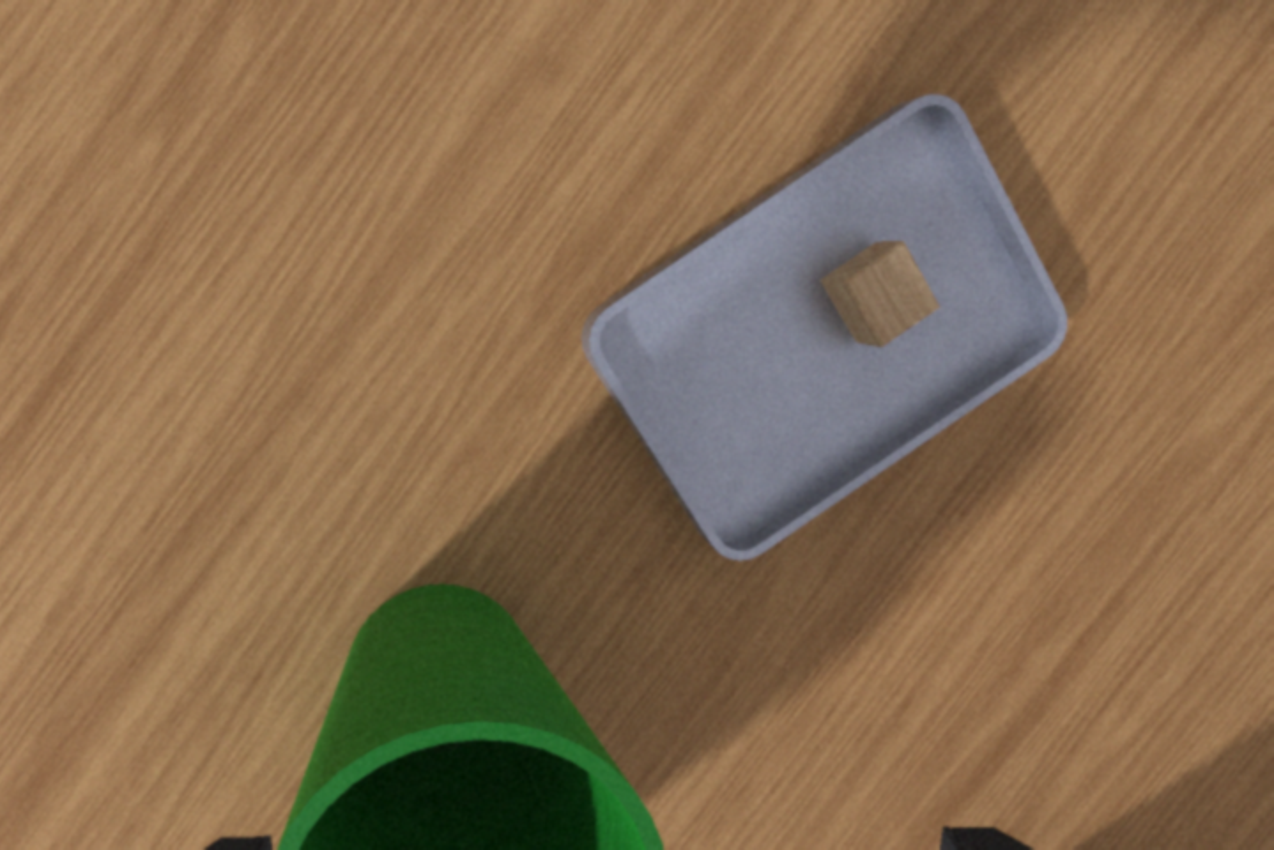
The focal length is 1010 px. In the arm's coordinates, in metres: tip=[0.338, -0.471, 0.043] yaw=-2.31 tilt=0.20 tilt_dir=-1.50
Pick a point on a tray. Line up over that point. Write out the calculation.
Tray: at (779, 351)
Going straight down, the gripper lands at: (567, 741)
Gap right in the picture ≈ 0.071 m
Gap up in the picture ≈ 0.058 m
Picture right, in the arm's axes = (cos(yaw), sin(yaw)) = (cos(-2.31), sin(-2.31)) = (-0.674, -0.739)
Picture up, in the arm's axes = (-sin(yaw), cos(yaw)) = (0.739, -0.674)
Move = gap right × picture right + gap up × picture up = 0.071 × (-0.674, -0.739) + 0.058 × (0.739, -0.674) = (-0.005, -0.092) m
New position = tip + move = (0.338, -0.471) + (-0.005, -0.092) = (0.333, -0.563) m
Distance to move = √((-0.005)² + (-0.092)²) = 0.092 m
Lined up to begin with (within 0.02 m)? 0.092 ≥ 0.02, so no
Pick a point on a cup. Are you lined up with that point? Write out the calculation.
Cup: at (462, 790)
Going straight down, the gripper lands at: (567, 741)
Gap right in the picture ≈ -0.015 m
Gap up in the picture ≈ -0.045 m
Picture right, in the arm's axes = (cos(yaw), sin(yaw)) = (cos(-2.31), sin(-2.31)) = (-0.674, -0.739)
Picture up, in the arm's axes = (-sin(yaw), cos(yaw)) = (0.739, -0.674)
Move = gap right × picture right + gap up × picture up = -0.015 × (-0.674, -0.739) + (-0.045) × (0.739, -0.674) = (-0.023, 0.041) m
New position = tip + move = (0.338, -0.471) + (-0.023, 0.041) = (0.315, -0.430) m
Distance to move = √((-0.023)² + 0.041²) = 0.047 m
Lined up (within 0.02 m)? 0.047 ≥ 0.02, so no
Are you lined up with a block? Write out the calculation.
Block: at (880, 293)
Going straight down, the gripper lands at: (567, 741)
Gap right in the picture ≈ 0.090 m
Gap up in the picture ≈ 0.072 m
Picture right, in the arm's axes = (cos(yaw), sin(yaw)) = (cos(-2.31), sin(-2.31)) = (-0.674, -0.739)
Picture up, in the arm's axes = (-sin(yaw), cos(yaw)) = (0.739, -0.674)
Move = gap right × picture right + gap up × picture up = 0.090 × (-0.674, -0.739) + 0.072 × (0.739, -0.674) = (-0.007, -0.115) m
New position = tip + move = (0.338, -0.471) + (-0.007, -0.115) = (0.331, -0.586) m
Distance to move = √((-0.007)² + (-0.115)²) = 0.115 m
Lined up (within 0.02 m)? 0.115 ≥ 0.02, so no
